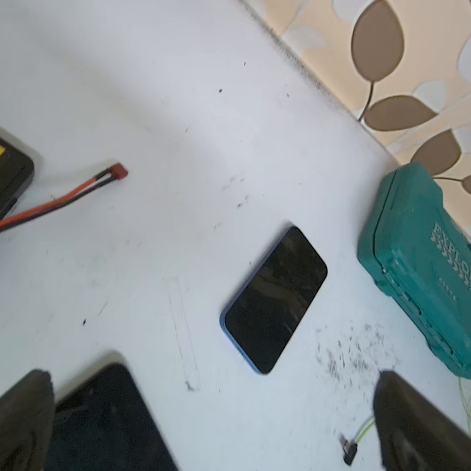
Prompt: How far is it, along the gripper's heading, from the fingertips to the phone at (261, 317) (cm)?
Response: 17.7

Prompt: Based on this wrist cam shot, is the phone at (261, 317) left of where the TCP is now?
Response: nope

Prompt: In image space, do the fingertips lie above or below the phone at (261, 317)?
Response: below

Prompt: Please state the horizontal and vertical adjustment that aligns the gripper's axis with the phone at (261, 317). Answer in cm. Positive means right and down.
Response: 4.7, 14.9

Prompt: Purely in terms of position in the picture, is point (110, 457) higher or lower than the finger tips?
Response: lower

